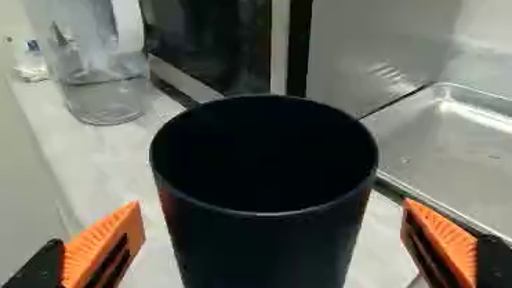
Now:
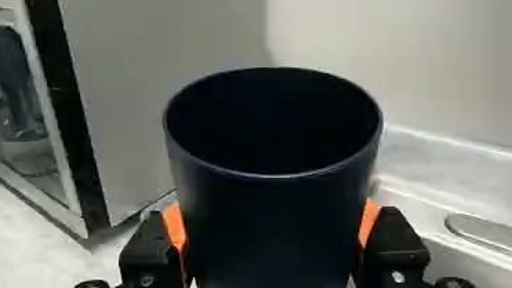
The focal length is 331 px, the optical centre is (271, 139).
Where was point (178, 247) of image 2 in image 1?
moved
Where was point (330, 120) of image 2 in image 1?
moved
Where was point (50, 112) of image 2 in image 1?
out of view
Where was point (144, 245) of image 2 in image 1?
moved
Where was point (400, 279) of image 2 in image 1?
on the gripper
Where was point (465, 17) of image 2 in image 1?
out of view
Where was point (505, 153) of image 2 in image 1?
out of view
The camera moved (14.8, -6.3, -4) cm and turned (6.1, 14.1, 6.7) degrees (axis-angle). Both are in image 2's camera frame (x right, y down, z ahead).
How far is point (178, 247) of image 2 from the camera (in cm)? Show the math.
In image 1: it moved, so can't triangulate
Estimated depth ≈ 13.7 cm
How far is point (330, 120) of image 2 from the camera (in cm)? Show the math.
In image 1: it moved, so can't triangulate
Estimated depth ≈ 13.6 cm
